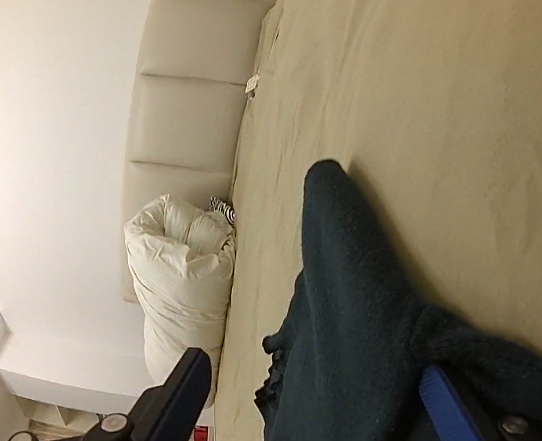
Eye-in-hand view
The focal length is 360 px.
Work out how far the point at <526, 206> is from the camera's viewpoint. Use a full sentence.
The distance between the lens and the point at <526, 206> is 9.6 cm.
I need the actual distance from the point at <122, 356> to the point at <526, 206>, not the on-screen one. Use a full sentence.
The Euclidean distance from the point at <122, 356> to the point at <526, 206> measures 276.1 cm.
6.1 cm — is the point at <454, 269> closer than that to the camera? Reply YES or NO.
NO
